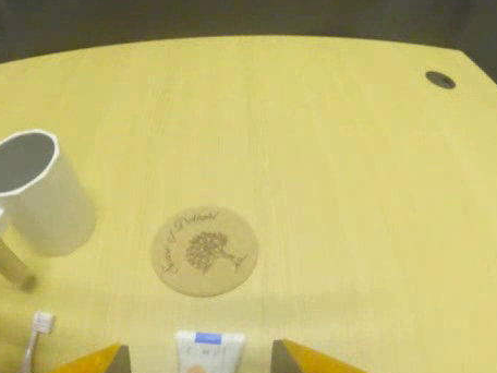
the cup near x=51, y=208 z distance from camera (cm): 25.8
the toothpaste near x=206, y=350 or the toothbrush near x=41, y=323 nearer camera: toothpaste
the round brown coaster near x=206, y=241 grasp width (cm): 9.2
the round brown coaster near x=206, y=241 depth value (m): 0.306
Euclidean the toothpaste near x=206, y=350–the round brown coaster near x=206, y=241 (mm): 121
